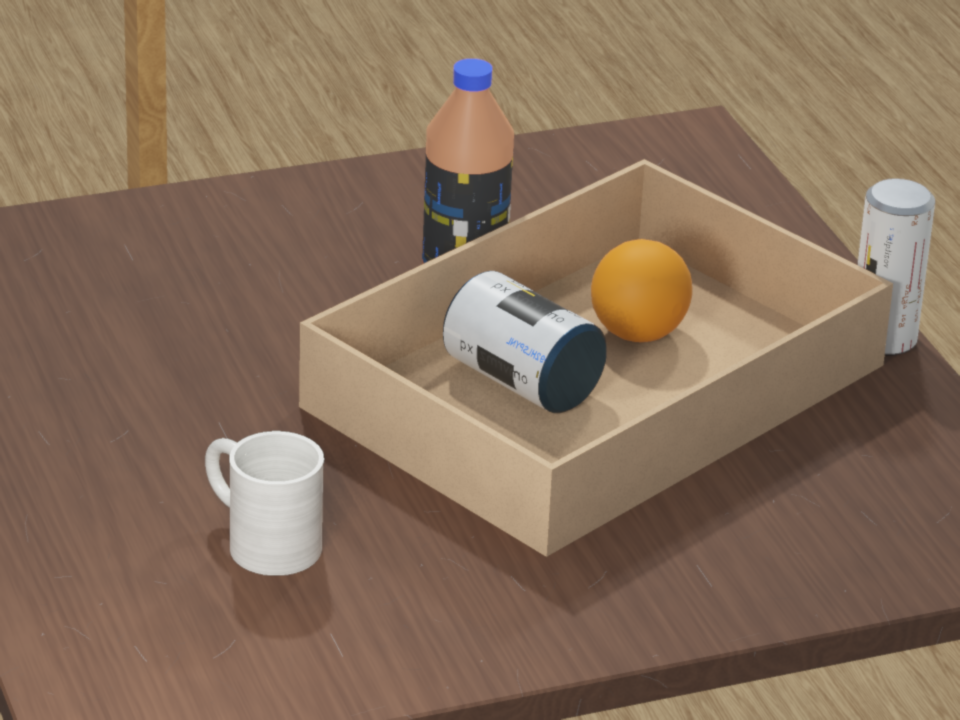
> Does the spot at x=615, y=193 or the mug @ x=271, y=500 sit farther from the camera? Format: JSON
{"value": "spot at x=615, y=193"}
> Need depth of the can @ x=898, y=252 from the camera. (in m) Format: JSON
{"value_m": 2.56}
> What depth does the camera see the spot at x=531, y=420 at? (in m) Format: JSON
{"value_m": 2.51}
> Which of the two, the spot at x=538, y=398 or the spot at x=70, y=146, is further from the camera? Format: JSON
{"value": "spot at x=70, y=146"}
> Estimate how far from the lens the bottle @ x=466, y=164 is. (in m) Format: JSON
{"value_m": 2.60}
> does the camera sit more than 2 meters from the spot at x=113, y=550
Format: JSON
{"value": true}
> Give me the depth of the spot at x=403, y=696. (in m) Format: JSON
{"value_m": 2.23}
